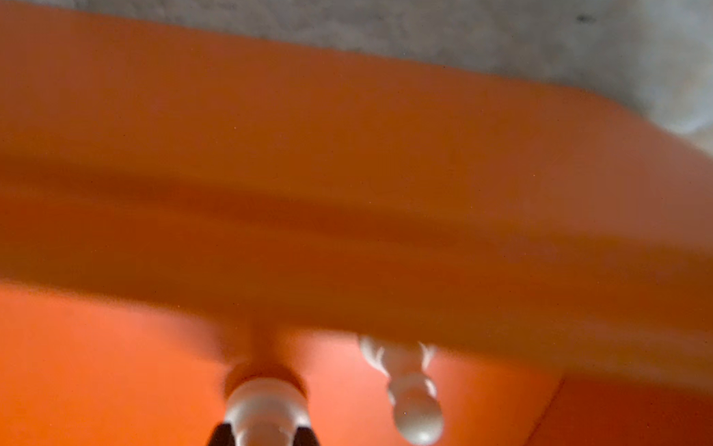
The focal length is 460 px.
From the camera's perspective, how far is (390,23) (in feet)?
0.249

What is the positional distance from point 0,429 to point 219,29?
11.4 centimetres

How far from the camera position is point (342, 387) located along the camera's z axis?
4.35 inches

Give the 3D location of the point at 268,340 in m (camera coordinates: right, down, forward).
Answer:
(-0.020, 0.024, 0.101)

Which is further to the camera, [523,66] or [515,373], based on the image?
[515,373]

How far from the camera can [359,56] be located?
0.076m

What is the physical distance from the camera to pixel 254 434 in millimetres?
98

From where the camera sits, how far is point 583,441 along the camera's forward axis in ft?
0.350

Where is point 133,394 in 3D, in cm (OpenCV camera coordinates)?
(-5.4, 3.9, 10.6)

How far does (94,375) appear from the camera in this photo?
102mm

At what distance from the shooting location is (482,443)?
0.123m

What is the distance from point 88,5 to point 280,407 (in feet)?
0.274

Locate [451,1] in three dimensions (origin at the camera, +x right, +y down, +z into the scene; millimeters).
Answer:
(14, -33, 76)

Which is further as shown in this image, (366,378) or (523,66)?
(366,378)

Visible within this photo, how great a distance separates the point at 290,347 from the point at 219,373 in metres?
0.018

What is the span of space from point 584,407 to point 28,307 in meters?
0.118

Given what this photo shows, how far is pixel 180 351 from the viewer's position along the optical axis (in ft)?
0.331

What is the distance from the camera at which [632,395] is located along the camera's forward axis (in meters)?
0.097

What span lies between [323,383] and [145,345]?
4.1 centimetres

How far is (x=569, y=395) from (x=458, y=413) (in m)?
0.023
